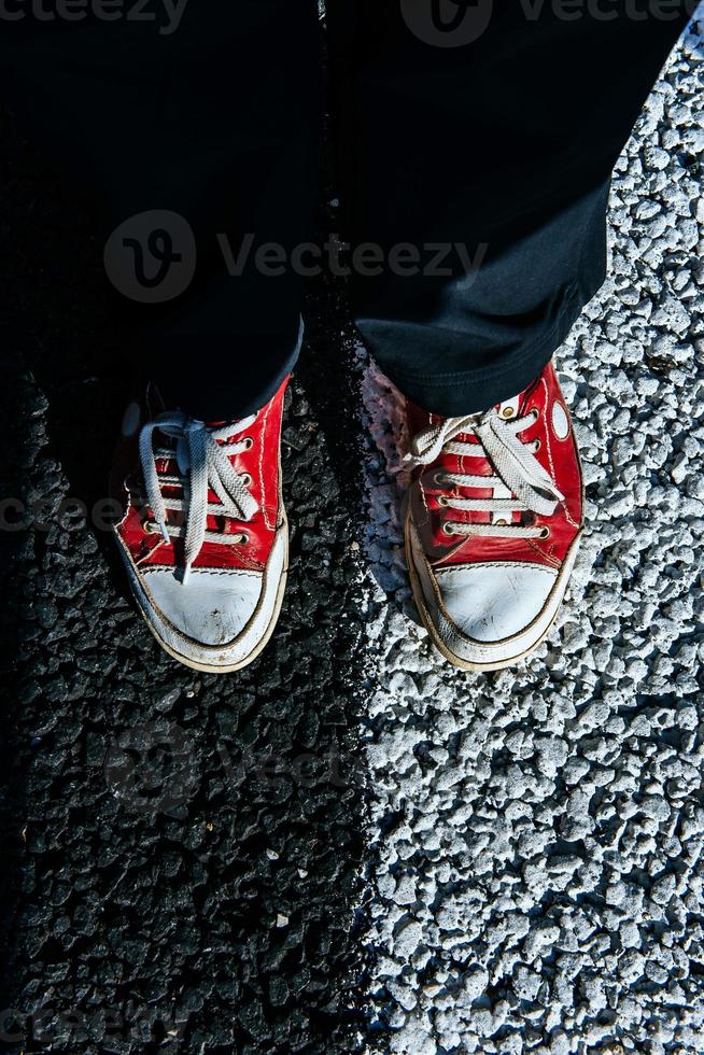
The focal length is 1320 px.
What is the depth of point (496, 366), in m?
0.70
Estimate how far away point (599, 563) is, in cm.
81.9
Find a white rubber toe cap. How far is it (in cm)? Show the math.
Position in the image: (486, 604)
Edges: (414, 595), (557, 613)
Span in the image = √((557 - 414)² + (613 - 595)²) = 144 px
Real span ≈ 8.4 cm
Distance from the camera = focal length · real span / span in the image = 1320 · 8.4 / 144 = 77.0 cm
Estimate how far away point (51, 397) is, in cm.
84.6
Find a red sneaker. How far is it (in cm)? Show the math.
Position in the image: (494, 523)
Edges: (475, 667), (546, 366)
Span in the image = √((546 - 475)² + (667 - 366)²) = 309 px
Real span ≈ 18.2 cm
Distance from the camera = focal length · real span / span in the image = 1320 · 18.2 / 309 = 77.7 cm
